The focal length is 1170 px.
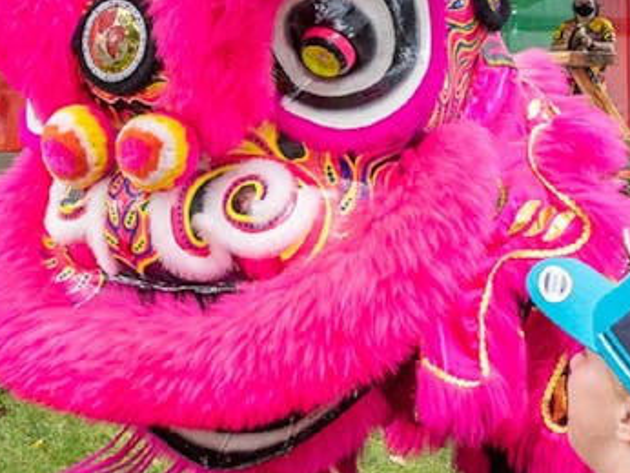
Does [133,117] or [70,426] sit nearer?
[133,117]

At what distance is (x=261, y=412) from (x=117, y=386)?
0.24 m

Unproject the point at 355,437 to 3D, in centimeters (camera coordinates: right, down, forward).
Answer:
(7, 36, 208)

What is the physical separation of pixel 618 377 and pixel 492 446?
827mm

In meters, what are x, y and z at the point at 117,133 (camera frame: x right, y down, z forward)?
(-0.36, -0.19, 2.10)

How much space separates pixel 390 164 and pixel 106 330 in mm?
564

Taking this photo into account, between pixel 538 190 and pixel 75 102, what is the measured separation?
2.82ft

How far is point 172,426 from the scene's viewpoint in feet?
6.37

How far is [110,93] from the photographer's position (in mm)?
2078

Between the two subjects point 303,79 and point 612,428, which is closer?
point 612,428

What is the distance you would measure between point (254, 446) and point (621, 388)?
2.66ft

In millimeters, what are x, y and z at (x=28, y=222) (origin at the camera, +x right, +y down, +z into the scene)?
(-569, -27, 2311)

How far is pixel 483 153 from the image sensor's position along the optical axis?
6.67 ft

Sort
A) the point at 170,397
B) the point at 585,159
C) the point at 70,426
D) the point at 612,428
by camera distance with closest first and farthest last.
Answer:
1. the point at 612,428
2. the point at 170,397
3. the point at 585,159
4. the point at 70,426

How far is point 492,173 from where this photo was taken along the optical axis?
2021 millimetres

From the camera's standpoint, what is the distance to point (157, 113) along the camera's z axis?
6.63ft

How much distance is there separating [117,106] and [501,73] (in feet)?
2.48

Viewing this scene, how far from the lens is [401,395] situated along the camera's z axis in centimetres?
208

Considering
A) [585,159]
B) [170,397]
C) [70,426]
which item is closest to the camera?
[170,397]

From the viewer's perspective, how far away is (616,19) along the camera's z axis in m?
12.4

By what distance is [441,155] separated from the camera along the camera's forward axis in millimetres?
2016

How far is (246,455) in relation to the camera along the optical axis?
2052mm

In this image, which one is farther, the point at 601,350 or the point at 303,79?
the point at 303,79
